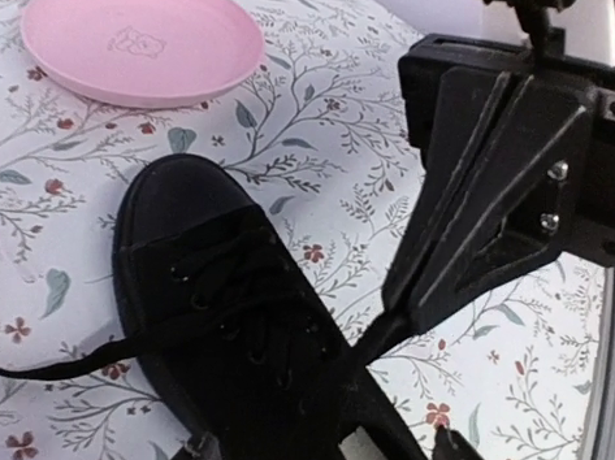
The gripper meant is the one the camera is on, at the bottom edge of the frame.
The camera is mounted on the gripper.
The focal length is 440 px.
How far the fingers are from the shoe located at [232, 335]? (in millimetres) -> 88 millimetres
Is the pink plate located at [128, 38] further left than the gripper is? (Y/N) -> Y
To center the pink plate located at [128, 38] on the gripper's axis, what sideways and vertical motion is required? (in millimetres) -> left 161 millimetres and up 90 millimetres
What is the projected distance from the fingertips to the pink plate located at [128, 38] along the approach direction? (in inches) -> 11.2 inches
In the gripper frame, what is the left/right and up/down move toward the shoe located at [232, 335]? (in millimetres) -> left 38 millimetres and down 27 millimetres
